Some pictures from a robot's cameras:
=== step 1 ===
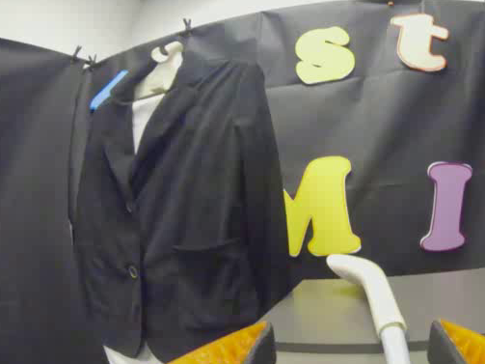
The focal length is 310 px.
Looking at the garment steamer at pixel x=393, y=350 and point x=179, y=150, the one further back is point x=179, y=150.
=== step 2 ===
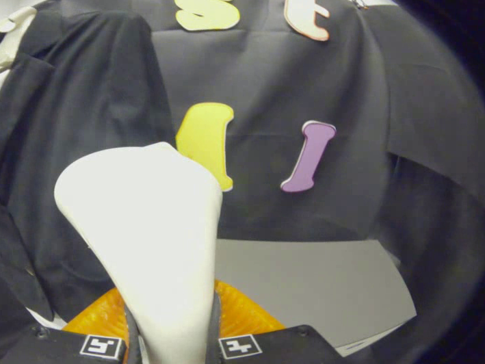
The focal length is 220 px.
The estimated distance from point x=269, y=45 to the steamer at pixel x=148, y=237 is 0.676 m.
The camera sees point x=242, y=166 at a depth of 0.682 m.
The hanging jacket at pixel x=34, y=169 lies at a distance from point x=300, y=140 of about 0.678 m.
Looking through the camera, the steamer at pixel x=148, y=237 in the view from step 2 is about 0.103 m away.
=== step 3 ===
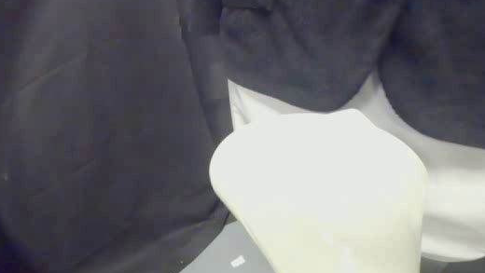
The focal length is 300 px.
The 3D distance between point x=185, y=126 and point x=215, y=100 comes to 0.140 m.
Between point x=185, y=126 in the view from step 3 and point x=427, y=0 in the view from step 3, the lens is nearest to point x=427, y=0 in the view from step 3.
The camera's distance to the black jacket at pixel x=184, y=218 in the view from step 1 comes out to 0.479 m.
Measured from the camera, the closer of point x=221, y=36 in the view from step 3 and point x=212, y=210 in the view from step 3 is point x=221, y=36 in the view from step 3.
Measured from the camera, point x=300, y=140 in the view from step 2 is 0.682 m away.
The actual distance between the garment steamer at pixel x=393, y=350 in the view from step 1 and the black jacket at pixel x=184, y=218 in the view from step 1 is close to 0.357 m.
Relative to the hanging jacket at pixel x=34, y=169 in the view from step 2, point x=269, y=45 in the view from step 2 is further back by 0.373 m.
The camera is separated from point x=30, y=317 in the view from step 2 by 0.541 m.
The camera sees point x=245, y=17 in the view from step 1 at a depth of 1.117 m.
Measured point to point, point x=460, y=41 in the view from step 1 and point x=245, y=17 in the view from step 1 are 0.832 m apart.
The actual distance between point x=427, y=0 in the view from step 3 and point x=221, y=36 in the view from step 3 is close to 0.177 m.
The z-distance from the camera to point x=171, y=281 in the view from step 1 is 0.468 m.
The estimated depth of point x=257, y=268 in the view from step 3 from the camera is 1.066 m.
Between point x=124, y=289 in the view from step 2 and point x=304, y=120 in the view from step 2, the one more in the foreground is point x=124, y=289 in the view from step 2.
